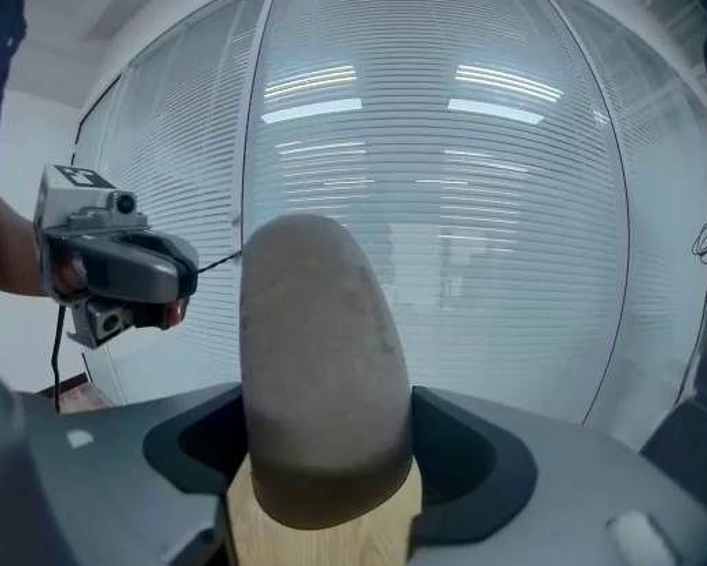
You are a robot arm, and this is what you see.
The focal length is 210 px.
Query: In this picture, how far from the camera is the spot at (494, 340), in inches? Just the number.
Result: 17.6
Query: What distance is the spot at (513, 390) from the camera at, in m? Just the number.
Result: 0.453
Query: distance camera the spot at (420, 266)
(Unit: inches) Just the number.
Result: 17.9
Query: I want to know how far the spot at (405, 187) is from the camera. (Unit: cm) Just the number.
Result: 43.6
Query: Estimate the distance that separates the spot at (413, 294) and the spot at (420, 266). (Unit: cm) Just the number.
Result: 6.3
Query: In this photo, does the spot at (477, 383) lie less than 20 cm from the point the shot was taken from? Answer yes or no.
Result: no
